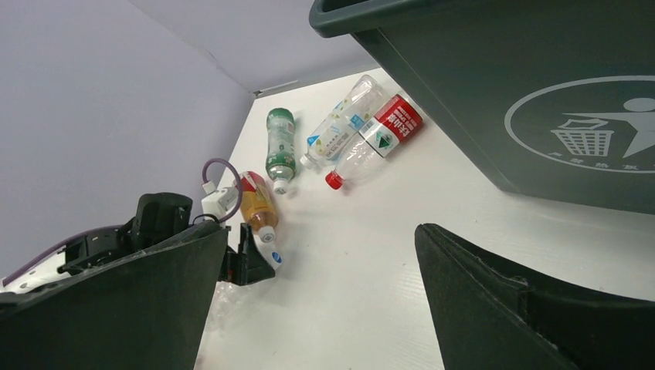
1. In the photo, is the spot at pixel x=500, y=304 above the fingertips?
No.
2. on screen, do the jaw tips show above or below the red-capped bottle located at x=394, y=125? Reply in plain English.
The jaw tips appear below the red-capped bottle located at x=394, y=125 in the image.
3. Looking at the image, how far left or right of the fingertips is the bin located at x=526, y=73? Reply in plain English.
12.0cm to the right to line up with the bin.
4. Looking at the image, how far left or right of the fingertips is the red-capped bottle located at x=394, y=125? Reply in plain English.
11.3cm to the right to line up with the red-capped bottle located at x=394, y=125.
